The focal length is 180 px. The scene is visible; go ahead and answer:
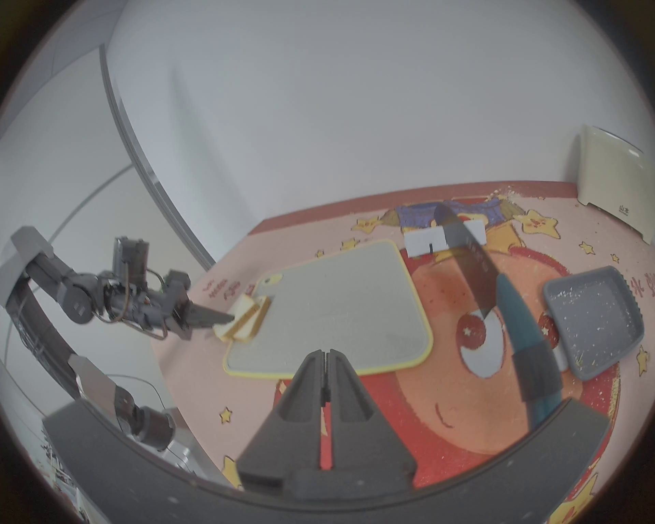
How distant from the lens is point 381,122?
33.6cm

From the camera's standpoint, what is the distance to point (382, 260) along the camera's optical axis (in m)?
0.25

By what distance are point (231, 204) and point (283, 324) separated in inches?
29.54

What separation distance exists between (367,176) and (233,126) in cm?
50.1

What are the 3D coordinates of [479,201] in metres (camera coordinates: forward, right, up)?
(0.265, 0.297, 0.118)

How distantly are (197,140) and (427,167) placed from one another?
2.924 ft

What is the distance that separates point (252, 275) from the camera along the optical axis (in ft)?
1.23

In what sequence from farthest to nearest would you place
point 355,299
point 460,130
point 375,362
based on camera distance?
point 460,130 → point 355,299 → point 375,362

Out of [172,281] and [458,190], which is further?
[458,190]

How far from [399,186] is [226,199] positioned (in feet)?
2.46

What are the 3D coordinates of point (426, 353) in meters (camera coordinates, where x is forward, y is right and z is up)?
(0.130, 0.086, -0.079)

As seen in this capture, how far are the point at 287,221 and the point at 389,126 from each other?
403mm

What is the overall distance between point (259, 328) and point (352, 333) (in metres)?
0.14

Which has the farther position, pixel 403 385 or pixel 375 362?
pixel 375 362

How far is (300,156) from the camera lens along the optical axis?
47.7 centimetres

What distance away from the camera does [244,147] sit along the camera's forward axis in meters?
0.52

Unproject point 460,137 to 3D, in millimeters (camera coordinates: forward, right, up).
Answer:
(280, 295, 275)

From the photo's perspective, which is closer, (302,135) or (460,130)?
(460,130)

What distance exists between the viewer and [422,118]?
292mm

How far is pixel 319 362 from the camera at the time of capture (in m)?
0.07

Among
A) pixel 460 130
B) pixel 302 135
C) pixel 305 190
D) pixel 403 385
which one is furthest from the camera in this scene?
pixel 305 190

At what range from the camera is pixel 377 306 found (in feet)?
0.63

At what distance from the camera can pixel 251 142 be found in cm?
49.9
